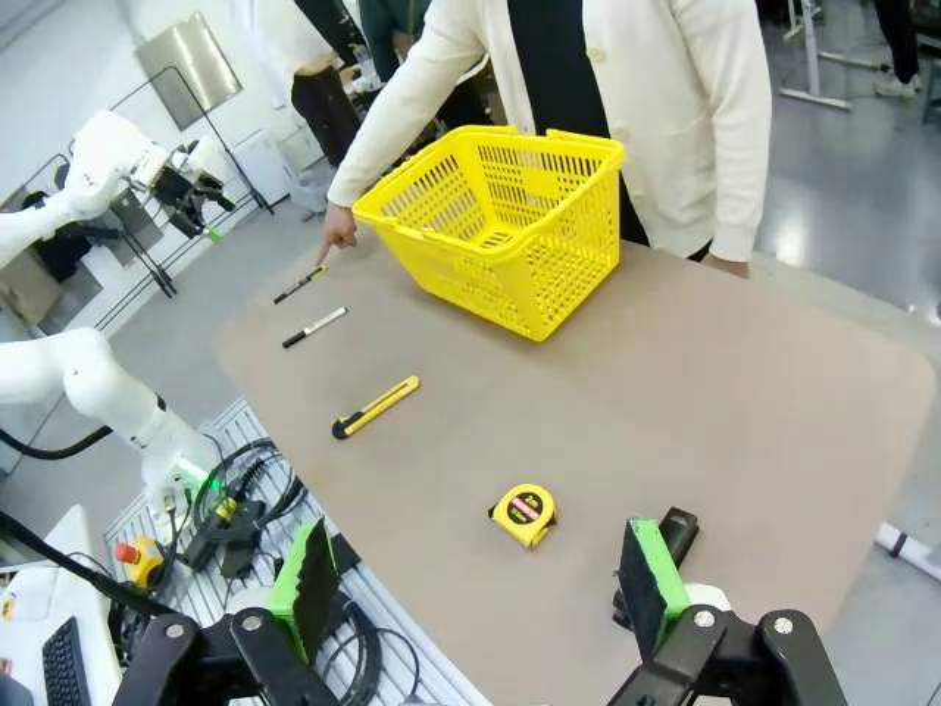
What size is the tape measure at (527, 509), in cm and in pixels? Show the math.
True span ≈ 5.8 cm
Endpoints: (508, 533), (544, 490)
Span in the image = √((544 − 508)² + (533 − 490)²) = 56 px
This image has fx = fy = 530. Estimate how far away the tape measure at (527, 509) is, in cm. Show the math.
Depth = focal length × true span ÷ span in the image = 530 × 5.8 ÷ 56 = 54.9 cm
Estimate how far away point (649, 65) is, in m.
0.601
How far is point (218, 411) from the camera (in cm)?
244.9
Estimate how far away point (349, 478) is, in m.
0.678
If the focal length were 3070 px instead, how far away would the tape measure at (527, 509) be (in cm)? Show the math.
Depth = focal length × true span ÷ span in the image = 3070 × 5.8 ÷ 56 = 318.0 cm
